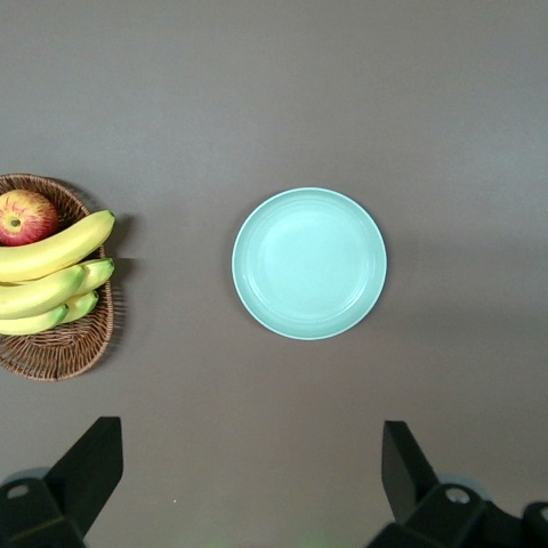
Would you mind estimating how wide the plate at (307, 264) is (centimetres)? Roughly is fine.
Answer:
20
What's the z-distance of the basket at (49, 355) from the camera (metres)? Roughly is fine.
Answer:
0.62
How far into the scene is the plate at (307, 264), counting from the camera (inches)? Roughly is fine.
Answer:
23
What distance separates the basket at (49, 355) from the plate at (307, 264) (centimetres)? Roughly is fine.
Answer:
38
